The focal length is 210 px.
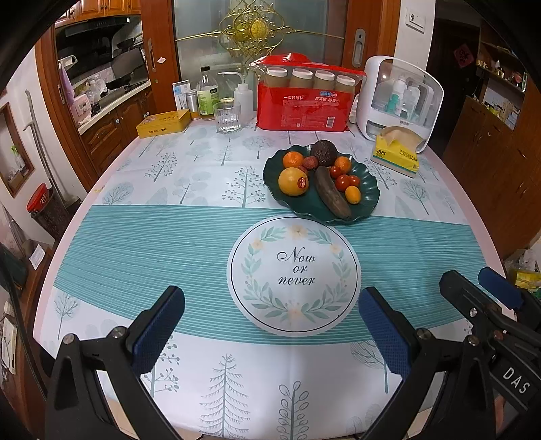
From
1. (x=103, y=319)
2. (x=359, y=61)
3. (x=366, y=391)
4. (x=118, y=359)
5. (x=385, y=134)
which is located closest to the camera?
(x=118, y=359)

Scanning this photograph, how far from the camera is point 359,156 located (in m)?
0.507

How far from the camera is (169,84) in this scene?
1.940 feet

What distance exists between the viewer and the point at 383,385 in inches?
7.49

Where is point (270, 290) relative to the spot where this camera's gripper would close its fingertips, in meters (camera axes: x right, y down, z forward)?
(0.002, 0.051, 0.152)

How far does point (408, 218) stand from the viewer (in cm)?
37.2

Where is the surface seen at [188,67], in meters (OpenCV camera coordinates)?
(-0.304, -0.608, 0.559)

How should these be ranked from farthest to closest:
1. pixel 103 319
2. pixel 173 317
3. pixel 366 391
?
pixel 103 319 > pixel 366 391 > pixel 173 317

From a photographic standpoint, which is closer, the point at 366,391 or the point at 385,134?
the point at 366,391

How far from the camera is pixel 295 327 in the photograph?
25.1 centimetres

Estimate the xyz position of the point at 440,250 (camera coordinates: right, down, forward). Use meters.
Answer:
(0.356, 0.044, 0.322)

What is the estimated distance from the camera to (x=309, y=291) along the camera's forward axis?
0.926 ft

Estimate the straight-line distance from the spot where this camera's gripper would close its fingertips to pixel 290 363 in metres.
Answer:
0.163

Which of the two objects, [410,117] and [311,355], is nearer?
[311,355]

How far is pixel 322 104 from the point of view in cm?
50.2

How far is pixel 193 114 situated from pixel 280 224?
22.57 inches

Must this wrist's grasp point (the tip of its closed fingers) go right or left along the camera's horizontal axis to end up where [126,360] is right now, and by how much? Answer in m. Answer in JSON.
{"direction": "left", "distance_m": 0.051}

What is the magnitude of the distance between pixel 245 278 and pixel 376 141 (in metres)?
0.488

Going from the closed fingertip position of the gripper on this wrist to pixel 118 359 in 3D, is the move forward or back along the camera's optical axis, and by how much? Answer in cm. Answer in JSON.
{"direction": "back", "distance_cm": 8.2}

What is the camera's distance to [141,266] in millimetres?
296

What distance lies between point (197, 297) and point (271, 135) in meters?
0.479

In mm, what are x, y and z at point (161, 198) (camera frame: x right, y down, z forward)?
(-226, -65, 393)

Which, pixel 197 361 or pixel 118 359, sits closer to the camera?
pixel 118 359

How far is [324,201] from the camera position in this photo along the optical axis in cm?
36.2

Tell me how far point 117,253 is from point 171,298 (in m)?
0.315

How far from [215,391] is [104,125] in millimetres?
1685

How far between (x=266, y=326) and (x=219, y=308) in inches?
2.69
